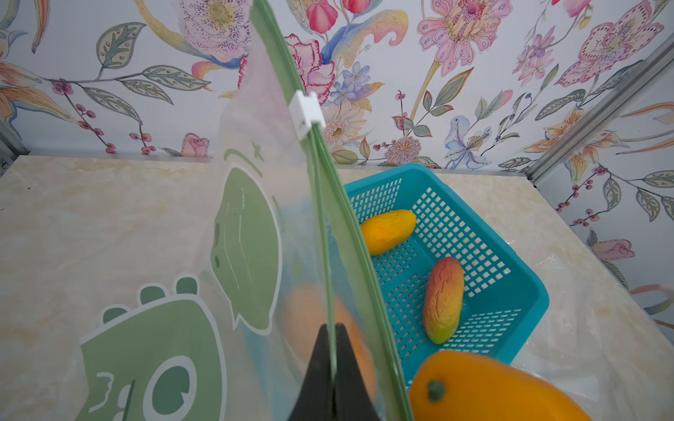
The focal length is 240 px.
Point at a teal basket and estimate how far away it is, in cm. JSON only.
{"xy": [506, 301], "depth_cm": 33.0}
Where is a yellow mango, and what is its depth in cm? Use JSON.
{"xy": [387, 228], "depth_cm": 37.6}
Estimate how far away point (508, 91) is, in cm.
50.0
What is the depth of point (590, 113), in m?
0.59
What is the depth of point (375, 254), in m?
0.38
